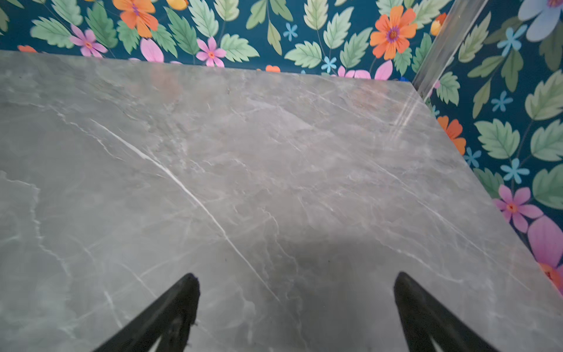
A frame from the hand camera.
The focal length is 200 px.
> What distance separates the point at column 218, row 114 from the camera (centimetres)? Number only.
31.0
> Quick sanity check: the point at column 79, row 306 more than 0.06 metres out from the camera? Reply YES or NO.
YES
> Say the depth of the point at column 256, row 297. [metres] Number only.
0.168
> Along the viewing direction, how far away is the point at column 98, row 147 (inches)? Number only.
9.8
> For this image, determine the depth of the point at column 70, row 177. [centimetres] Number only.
21.9
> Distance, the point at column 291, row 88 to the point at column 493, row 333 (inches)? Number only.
15.2
